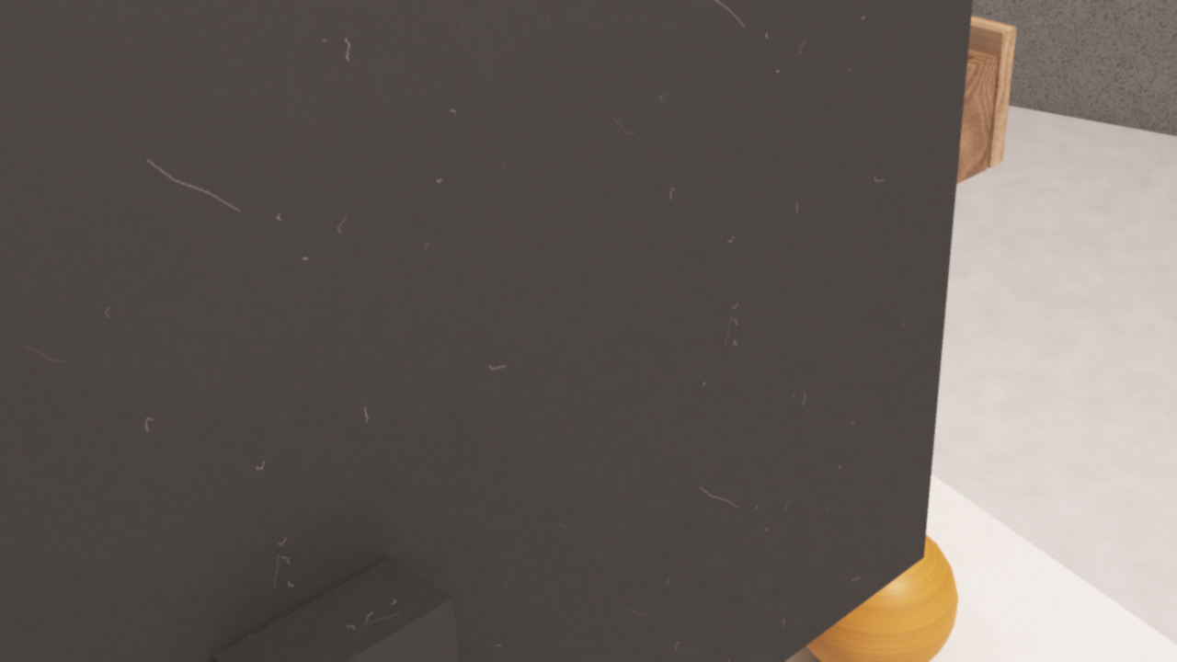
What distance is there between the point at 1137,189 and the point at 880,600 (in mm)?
2730

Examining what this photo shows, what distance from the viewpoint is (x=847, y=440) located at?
1.811 feet

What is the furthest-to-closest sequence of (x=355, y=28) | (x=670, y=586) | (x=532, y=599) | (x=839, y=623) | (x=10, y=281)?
(x=839, y=623) > (x=670, y=586) > (x=532, y=599) > (x=355, y=28) > (x=10, y=281)

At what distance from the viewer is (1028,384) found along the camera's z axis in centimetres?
255.6

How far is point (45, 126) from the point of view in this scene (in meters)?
0.30

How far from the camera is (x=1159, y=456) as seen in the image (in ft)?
7.74

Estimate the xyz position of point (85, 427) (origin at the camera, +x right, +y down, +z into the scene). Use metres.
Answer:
(-0.108, 0.021, 0.328)

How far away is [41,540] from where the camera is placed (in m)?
0.33

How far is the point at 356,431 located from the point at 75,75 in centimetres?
12.0

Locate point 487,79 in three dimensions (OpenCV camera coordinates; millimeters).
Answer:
(-25, -62, 375)

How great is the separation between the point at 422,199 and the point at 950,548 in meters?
0.56

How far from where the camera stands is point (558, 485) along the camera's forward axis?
446 mm

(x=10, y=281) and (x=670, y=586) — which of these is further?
(x=670, y=586)

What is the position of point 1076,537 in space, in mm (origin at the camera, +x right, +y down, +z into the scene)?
(698, 295, 2190)

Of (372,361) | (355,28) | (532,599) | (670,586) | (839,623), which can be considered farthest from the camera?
(839,623)

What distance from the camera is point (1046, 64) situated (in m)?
3.57

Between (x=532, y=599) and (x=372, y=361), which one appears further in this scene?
(x=532, y=599)

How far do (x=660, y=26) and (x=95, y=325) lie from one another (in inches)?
6.78

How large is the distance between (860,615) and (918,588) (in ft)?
0.10

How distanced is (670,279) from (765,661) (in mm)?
183

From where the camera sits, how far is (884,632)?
72.0cm

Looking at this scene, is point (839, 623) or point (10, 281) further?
point (839, 623)

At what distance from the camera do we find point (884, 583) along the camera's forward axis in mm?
609
